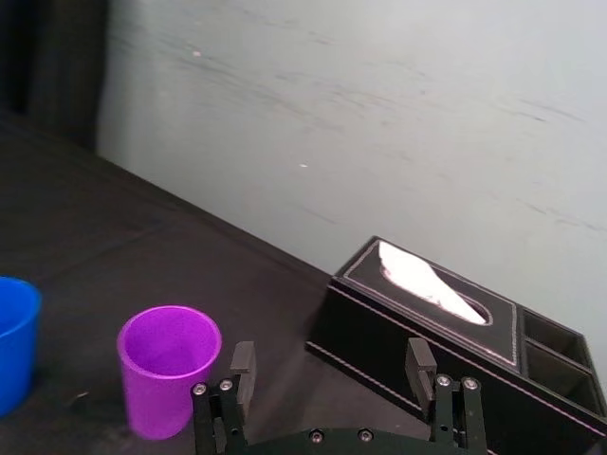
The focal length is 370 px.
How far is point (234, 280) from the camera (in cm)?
45.9
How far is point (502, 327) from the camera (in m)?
0.351
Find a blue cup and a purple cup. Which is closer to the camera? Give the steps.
Blue cup: pixel (14, 340), depth ≈ 22.8 cm
Purple cup: pixel (170, 367), depth ≈ 29.9 cm
Comparison: 22.8 < 29.9
Closer to the camera: blue cup
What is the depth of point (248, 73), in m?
0.777
